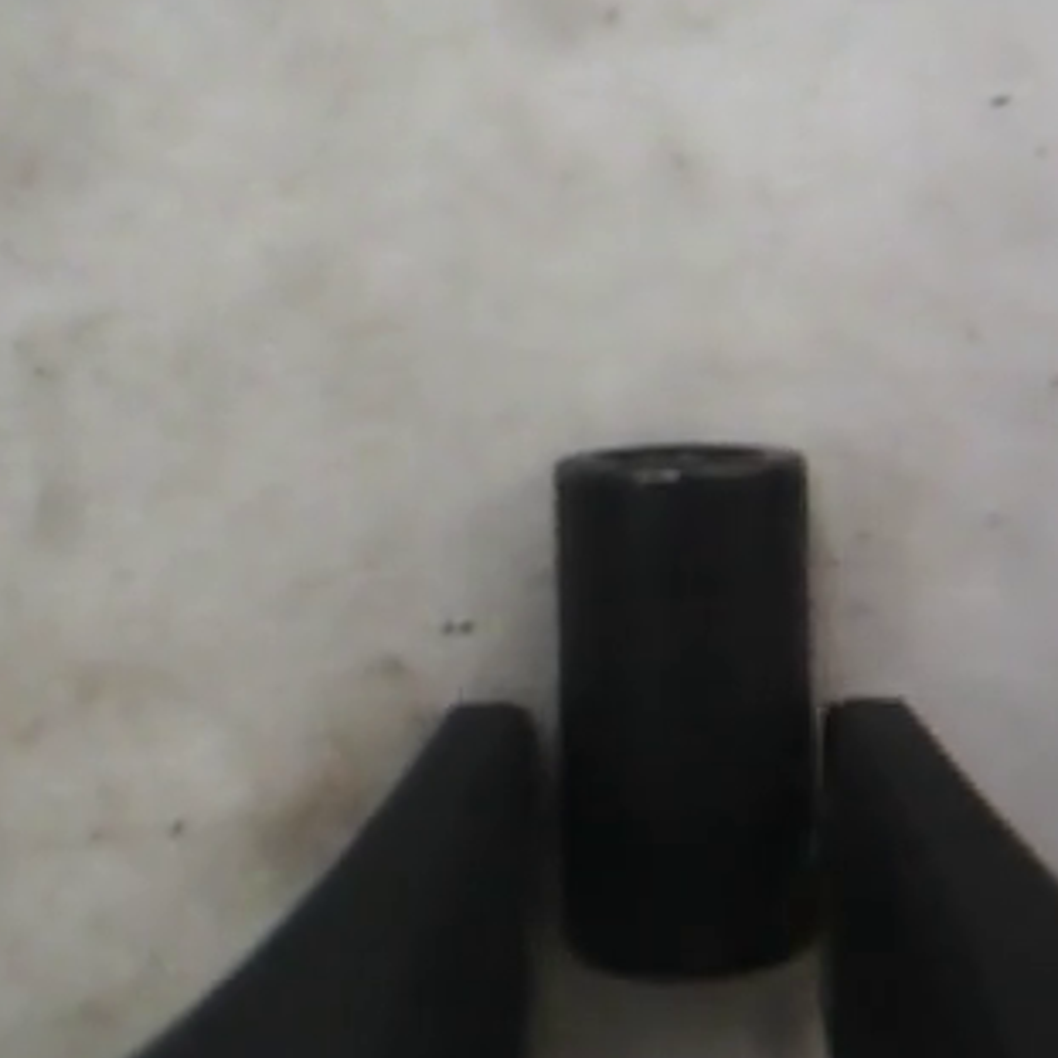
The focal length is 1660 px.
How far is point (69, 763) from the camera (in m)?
0.119
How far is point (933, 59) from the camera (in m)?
0.126
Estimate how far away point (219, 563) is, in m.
0.120
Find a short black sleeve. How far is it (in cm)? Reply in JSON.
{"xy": [682, 678], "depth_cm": 10.8}
